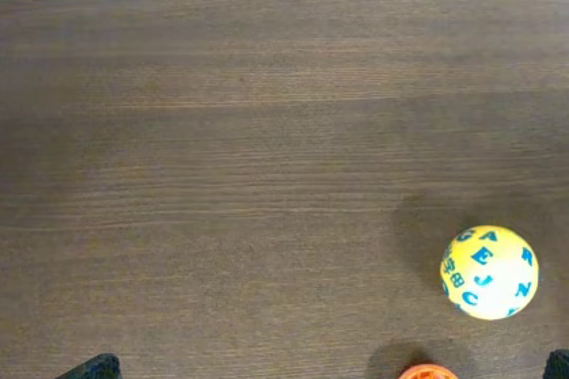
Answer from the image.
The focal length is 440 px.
To get the yellow ball more centred, should the arm rotate the camera a bit right?
A) no
B) yes
=> B
To grab the yellow ball, should the gripper head right or left in the camera's view?
A) right
B) left
=> A
